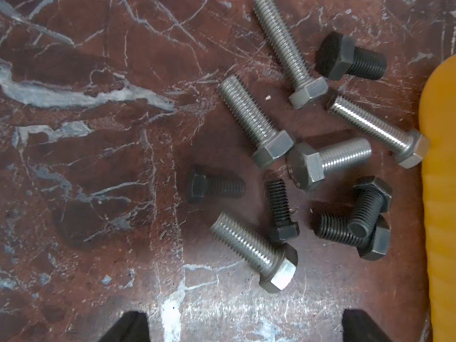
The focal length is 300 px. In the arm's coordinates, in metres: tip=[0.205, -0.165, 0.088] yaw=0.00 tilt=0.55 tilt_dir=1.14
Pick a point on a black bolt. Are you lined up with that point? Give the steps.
Black bolt: at (341, 58)
Where the gripper would land: (210, 255)
Gap right in the picture ≈ 0.070 m
Gap up in the picture ≈ 0.105 m
Picture right, in the arm's axes = (cos(yaw), sin(yaw)) = (cos(0.00), sin(0.00)) = (1.000, 0.000)
Picture up, in the arm's axes = (-sin(yaw), cos(yaw)) = (0.000, 1.000)
Move = gap right * picture right + gap up * picture up = 0.070 * (1.000, 0.000) + 0.105 * (0.000, 1.000) = (0.070, 0.105) m
Goal = tip + move = (0.205, -0.165) + (0.070, 0.105) = (0.275, -0.060) m
Distance to move = sqrt(0.070^2 + 0.105^2) = 0.126 m
Lined up (within 0.02 m)? 0.126 >= 0.02, so no
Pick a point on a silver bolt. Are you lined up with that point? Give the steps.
Silver bolt: at (406, 143)
Where the gripper would land: (210, 255)
Gap right in the picture ≈ 0.120 m
Gap up in the picture ≈ 0.062 m
Picture right, in the arm's axes = (cos(yaw), sin(yaw)) = (cos(0.00), sin(0.00)) = (1.000, 0.000)
Picture up, in the arm's axes = (-sin(yaw), cos(yaw)) = (0.000, 1.000)
Move = gap right * picture right + gap up * picture up = 0.120 * (1.000, 0.000) + 0.062 * (0.000, 1.000) = (0.120, 0.062) m
Goal = tip + move = (0.205, -0.165) + (0.120, 0.062) = (0.325, -0.103) m
Distance to move = sqrt(0.120^2 + 0.062^2) = 0.135 m
Lined up (within 0.02 m)? 0.135 >= 0.02, so no
